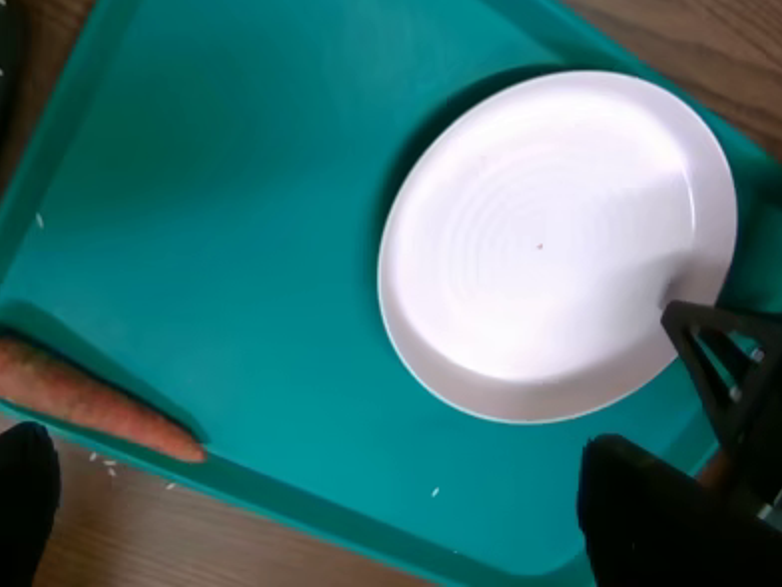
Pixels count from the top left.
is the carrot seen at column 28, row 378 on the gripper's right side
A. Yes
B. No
B.
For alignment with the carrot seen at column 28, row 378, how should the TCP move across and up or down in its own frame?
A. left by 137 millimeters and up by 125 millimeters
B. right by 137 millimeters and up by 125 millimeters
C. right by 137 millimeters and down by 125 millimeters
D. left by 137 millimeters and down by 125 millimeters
D.
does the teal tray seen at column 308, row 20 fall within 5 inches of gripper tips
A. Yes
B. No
B.
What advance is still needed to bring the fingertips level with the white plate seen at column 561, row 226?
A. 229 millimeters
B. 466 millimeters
A.
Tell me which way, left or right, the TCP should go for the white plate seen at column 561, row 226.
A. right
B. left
A.
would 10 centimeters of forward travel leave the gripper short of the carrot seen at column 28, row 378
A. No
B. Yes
B.
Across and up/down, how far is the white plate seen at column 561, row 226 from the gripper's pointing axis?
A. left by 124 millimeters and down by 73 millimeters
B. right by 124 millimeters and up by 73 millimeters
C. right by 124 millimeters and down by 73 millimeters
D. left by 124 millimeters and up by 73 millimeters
C.
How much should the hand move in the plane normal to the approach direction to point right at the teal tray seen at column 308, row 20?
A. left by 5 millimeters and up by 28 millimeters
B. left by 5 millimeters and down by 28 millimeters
A.
